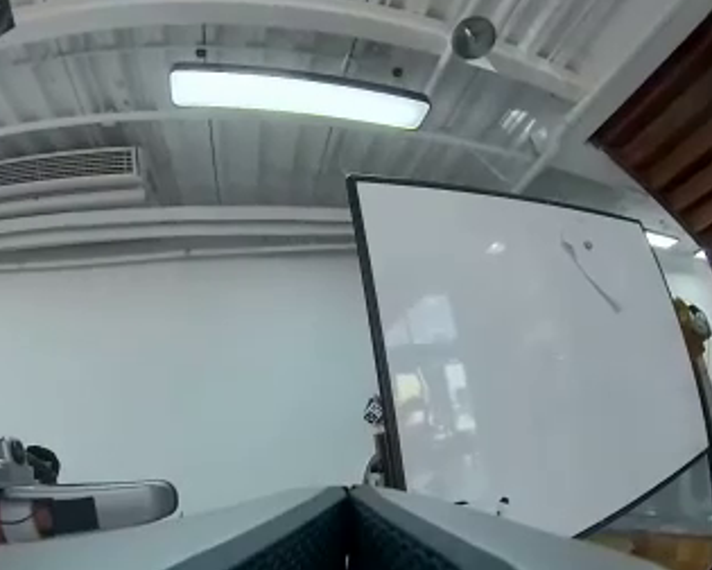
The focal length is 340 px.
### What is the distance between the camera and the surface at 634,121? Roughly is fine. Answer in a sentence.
It's about 171cm away.

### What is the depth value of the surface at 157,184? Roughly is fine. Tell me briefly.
Somewhere near 220cm.

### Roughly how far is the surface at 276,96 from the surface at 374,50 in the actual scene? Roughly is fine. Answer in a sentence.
They're about 60cm apart.

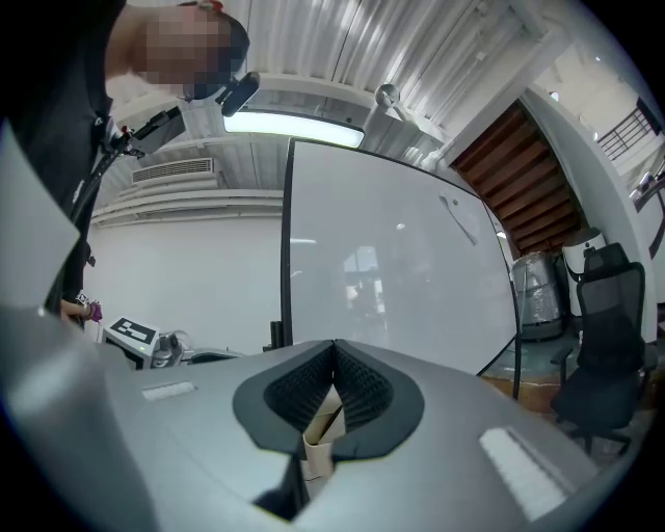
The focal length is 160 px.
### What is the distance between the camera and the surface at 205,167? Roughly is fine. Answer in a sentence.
It's about 130cm away.

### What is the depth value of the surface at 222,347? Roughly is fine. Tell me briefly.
Somewhere near 151cm.

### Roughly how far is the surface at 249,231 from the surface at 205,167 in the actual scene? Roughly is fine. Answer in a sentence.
They're about 98cm apart.

